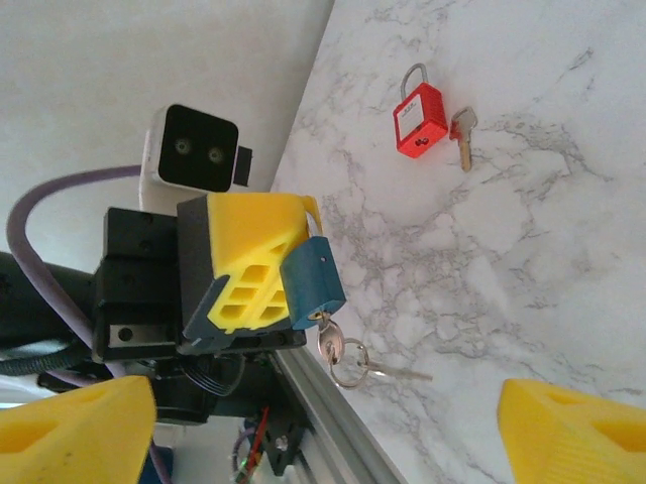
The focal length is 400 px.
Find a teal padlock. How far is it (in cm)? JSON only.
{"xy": [315, 294], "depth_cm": 13.0}
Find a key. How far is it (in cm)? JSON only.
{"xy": [462, 121], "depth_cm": 29.2}
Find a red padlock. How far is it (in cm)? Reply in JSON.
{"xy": [420, 118], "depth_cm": 30.5}
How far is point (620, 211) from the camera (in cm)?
18.4
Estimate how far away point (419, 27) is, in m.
0.378
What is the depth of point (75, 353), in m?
0.215
